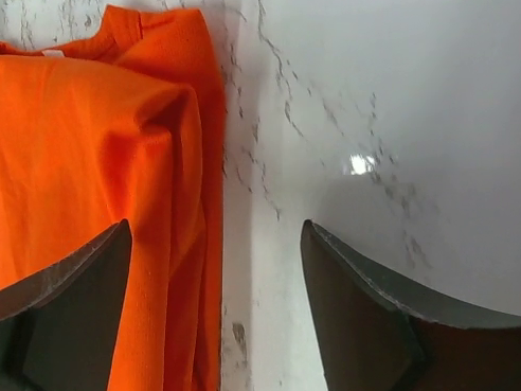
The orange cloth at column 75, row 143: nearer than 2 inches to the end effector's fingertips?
no
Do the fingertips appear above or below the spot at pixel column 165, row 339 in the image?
above
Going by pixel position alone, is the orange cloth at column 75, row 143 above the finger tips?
yes
